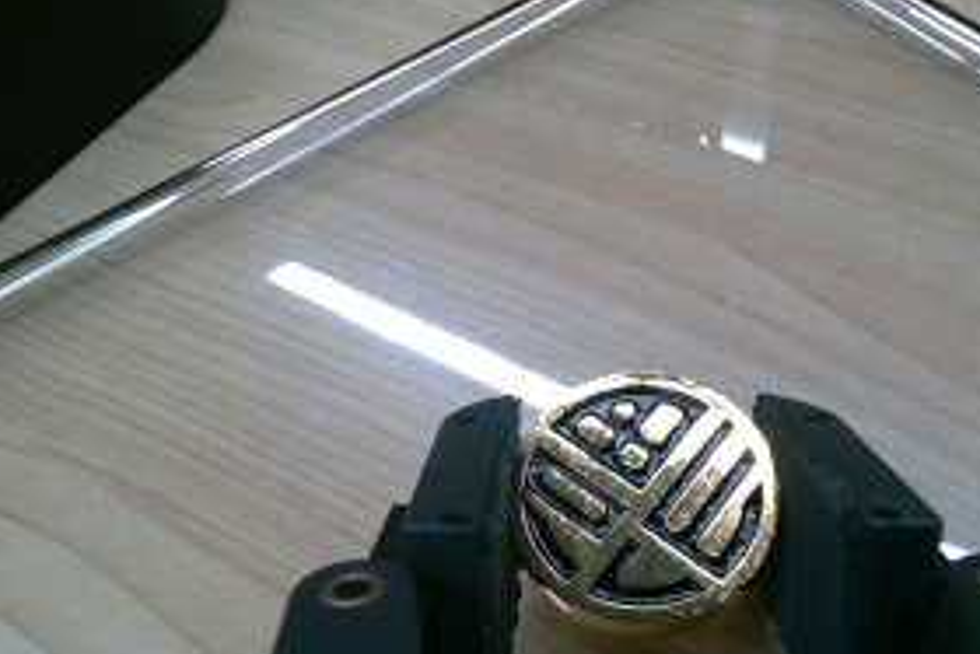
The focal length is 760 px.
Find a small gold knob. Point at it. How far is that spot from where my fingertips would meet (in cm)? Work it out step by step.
Where the fingertips would meet: at (629, 446), depth ≈ 11.2 cm
Small gold knob: at (645, 477), depth ≈ 8.2 cm
Ahead = object depth - fingertip depth = 8.2 - 11.2 = -3.0 cm
Right of the fingertips ≈ -0.1 cm
Down from the fingertips ≈ 0.2 cm
Distance = √(ahead² + right² + down²) = √((-3.0)² + (-0.1)² + 0.2²) = 3.0 cm
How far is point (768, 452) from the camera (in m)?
0.08
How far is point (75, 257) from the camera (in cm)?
16.7
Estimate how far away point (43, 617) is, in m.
0.12
